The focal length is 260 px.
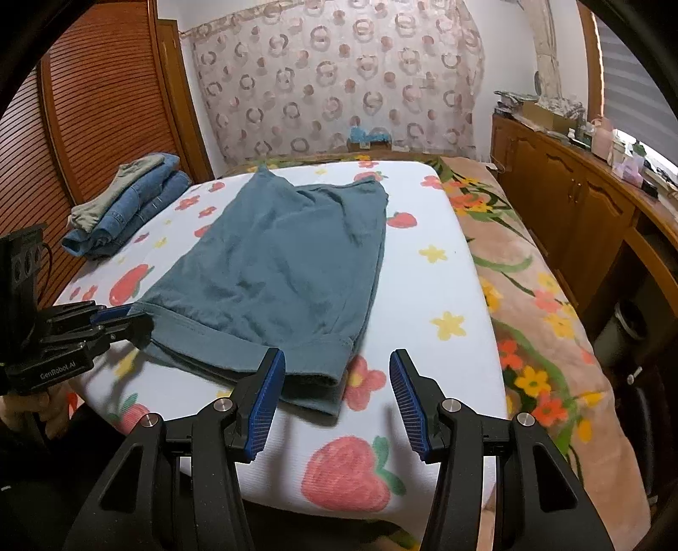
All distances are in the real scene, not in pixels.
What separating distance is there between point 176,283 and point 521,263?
70.1 cm

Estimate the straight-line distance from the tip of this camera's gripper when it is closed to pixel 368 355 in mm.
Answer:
39

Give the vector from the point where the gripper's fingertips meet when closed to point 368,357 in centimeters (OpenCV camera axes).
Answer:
(1.9, 0.3, 3.2)

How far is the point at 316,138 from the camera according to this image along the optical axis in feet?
5.86

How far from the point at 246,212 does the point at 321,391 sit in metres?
0.23

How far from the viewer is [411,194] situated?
0.31 m

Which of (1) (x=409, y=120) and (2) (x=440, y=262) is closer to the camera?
(2) (x=440, y=262)

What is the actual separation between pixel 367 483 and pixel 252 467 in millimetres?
62

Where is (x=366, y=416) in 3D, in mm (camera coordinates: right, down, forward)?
(17, 66, 135)

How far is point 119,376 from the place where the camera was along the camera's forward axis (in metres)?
0.17

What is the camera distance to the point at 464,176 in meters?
1.01

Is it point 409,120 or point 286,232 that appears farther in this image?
point 409,120

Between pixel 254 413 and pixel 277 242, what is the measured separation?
0.642ft

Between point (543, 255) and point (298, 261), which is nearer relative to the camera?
point (298, 261)

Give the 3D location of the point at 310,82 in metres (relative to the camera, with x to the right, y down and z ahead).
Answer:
(-0.174, -1.505, 1.475)

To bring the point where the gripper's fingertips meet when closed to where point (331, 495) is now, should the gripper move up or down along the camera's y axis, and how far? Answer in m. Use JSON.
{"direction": "down", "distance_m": 0.063}

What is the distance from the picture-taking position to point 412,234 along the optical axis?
0.25 meters

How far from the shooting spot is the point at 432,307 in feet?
0.60

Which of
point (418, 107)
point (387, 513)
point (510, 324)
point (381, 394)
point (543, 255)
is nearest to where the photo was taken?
point (387, 513)

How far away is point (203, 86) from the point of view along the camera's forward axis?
148.6 centimetres

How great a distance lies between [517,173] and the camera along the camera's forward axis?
1.29 m

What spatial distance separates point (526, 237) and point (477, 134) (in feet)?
4.64

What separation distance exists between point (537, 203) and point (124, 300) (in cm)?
172.1

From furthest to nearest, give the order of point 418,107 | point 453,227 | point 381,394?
point 418,107, point 453,227, point 381,394

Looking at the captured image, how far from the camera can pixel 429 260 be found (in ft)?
0.72

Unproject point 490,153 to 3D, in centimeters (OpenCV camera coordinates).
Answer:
(118.1, -106.6, 159.3)

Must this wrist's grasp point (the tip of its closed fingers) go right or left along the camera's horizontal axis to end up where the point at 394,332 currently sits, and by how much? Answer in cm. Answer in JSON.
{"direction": "right", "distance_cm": 3.8}
